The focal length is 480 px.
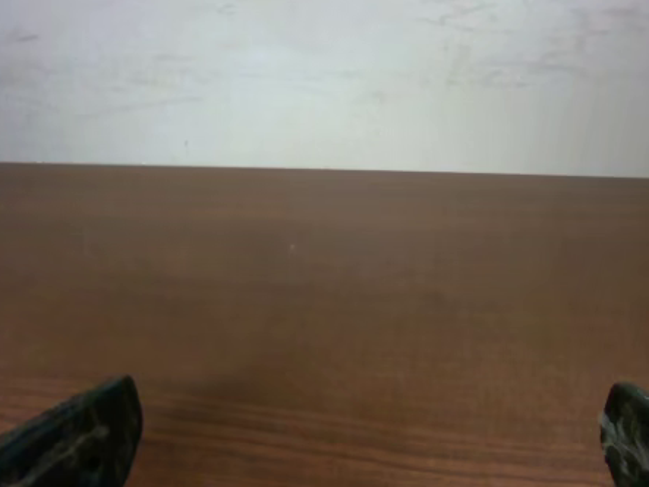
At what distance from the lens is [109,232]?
536mm

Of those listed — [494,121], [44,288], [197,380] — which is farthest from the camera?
[494,121]

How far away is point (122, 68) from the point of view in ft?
2.07

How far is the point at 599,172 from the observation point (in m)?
0.56

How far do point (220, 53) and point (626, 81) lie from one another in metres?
0.48

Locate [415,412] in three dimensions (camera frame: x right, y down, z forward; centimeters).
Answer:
(5.7, 10.6, 29.5)

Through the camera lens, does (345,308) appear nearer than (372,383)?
No

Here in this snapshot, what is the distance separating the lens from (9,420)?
326 millimetres

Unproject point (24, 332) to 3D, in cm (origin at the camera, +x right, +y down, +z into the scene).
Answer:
(-23.5, 7.0, 40.2)

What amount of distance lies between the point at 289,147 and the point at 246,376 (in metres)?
0.37

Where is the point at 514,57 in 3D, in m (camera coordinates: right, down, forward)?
(0.216, -0.210, 0.514)

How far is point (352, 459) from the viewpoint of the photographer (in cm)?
27.3

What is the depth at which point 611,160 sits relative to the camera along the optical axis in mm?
546

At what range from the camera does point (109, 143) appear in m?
0.69

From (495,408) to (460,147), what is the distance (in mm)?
374

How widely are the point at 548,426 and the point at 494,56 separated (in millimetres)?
408

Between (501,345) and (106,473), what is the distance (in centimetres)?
30.2

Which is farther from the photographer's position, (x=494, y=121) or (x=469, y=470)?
(x=494, y=121)

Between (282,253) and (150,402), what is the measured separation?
7.41 inches

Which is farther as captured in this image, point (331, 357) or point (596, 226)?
point (596, 226)

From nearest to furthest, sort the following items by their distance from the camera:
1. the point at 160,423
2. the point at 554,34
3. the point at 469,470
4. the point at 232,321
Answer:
the point at 469,470 < the point at 160,423 < the point at 232,321 < the point at 554,34

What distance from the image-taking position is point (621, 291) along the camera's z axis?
37.3 centimetres

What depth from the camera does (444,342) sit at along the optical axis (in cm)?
34.6
